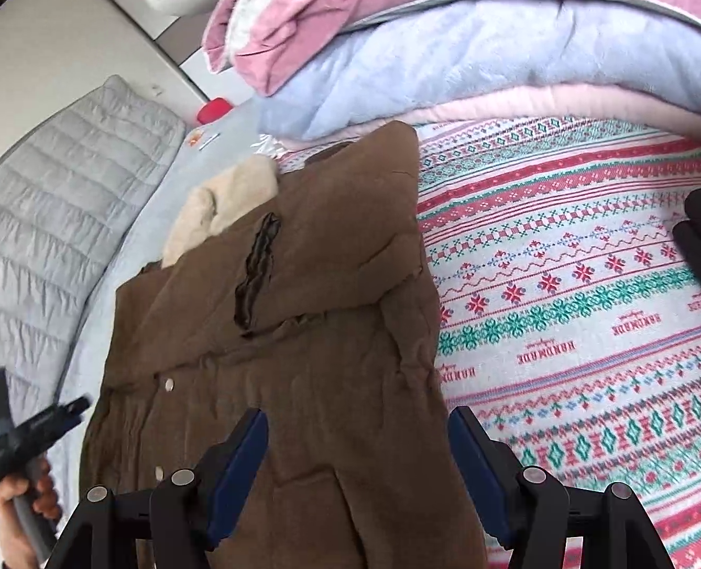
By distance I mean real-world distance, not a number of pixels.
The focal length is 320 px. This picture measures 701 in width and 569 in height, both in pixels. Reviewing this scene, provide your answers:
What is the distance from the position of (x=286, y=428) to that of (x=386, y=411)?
0.08 m

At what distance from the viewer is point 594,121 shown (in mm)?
245

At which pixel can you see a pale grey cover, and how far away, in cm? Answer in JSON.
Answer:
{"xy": [147, 210], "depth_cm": 91.9}

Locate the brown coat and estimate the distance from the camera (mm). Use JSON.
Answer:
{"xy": [274, 357], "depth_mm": 276}

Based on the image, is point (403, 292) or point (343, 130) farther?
point (343, 130)

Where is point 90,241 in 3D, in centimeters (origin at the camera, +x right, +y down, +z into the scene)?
(-81.1, -16.9, 76.3)

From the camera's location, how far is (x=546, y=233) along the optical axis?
8.79 inches

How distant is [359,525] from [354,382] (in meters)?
0.10

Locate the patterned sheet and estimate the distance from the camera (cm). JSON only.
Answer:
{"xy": [592, 296], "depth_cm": 18.0}

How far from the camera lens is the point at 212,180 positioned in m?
0.58

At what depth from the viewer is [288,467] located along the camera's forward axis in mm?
208

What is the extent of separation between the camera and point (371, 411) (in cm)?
20.9

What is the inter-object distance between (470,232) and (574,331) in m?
0.12

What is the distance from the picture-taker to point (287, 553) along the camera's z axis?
162 mm

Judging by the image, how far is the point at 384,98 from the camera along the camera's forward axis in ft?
1.21

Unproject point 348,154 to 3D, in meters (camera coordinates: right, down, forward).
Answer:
(-0.004, -0.157, 0.366)

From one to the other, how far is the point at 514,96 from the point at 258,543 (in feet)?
1.63

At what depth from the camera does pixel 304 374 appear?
25.1 centimetres

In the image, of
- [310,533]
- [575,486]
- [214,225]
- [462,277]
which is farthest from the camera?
[214,225]

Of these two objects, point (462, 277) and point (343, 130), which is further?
point (343, 130)
